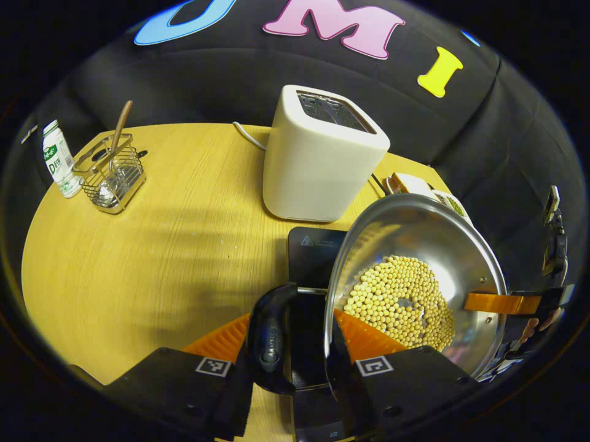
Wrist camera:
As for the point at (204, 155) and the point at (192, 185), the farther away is the point at (204, 155).
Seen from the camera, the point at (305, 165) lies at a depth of 195 millimetres.
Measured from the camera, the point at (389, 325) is 156 millimetres away.
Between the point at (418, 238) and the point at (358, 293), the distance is 115 millimetres.
